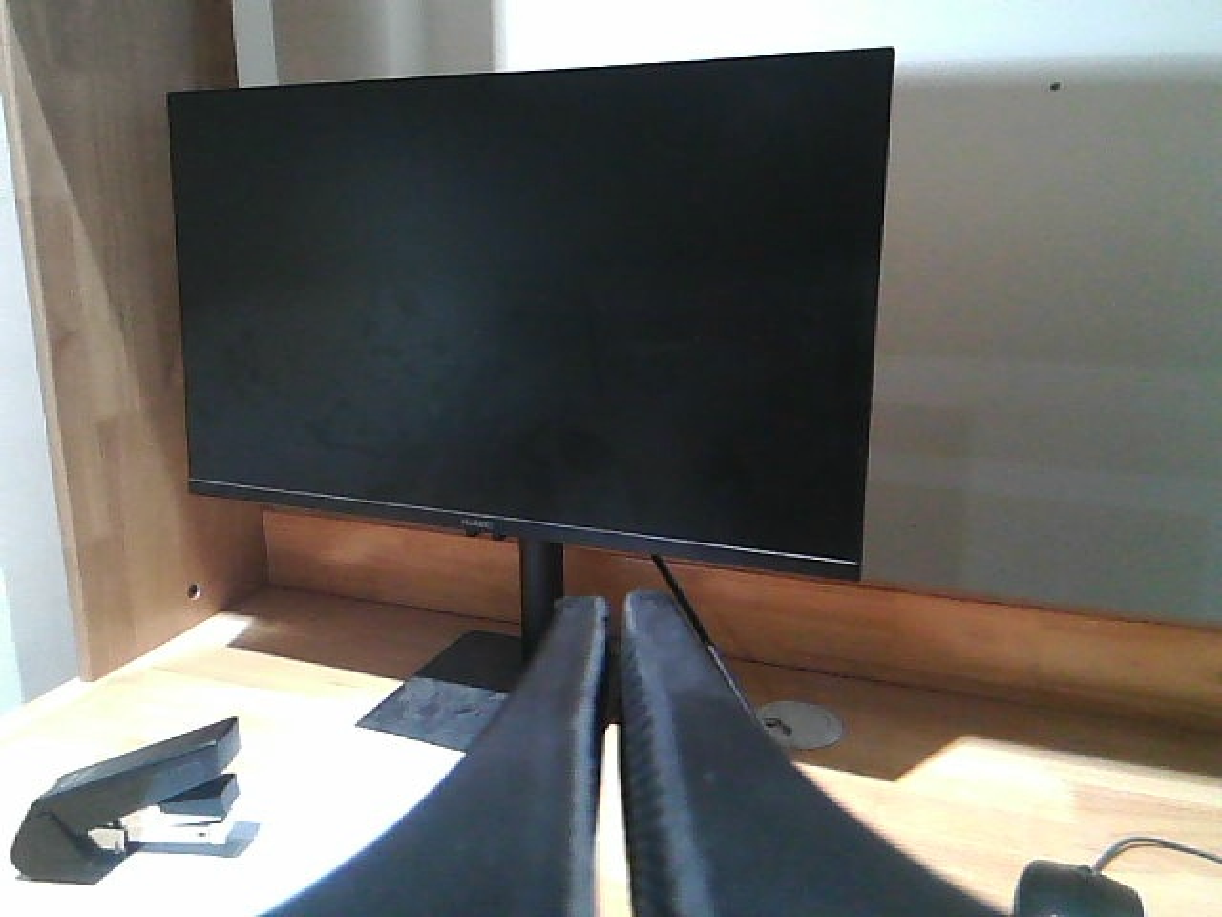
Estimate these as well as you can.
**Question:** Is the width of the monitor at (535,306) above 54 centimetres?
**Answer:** No

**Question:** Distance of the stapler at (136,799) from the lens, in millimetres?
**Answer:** 540 millimetres

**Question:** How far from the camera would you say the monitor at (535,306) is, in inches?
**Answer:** 24.9 inches

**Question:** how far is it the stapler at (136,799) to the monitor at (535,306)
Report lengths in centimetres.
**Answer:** 38.0 centimetres

